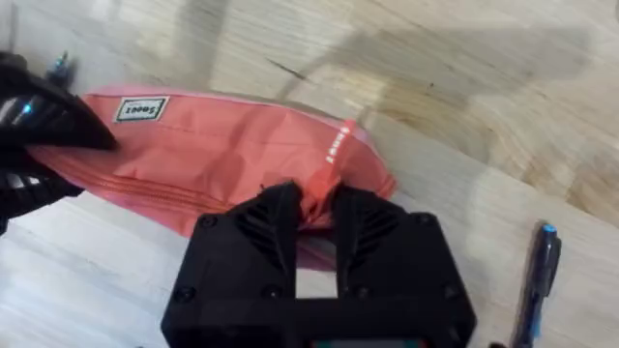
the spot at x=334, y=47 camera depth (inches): 9.7
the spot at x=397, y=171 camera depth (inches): 10.3
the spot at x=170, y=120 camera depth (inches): 9.2
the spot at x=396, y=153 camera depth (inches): 10.2
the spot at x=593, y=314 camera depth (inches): 10.6
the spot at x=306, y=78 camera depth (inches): 10.0
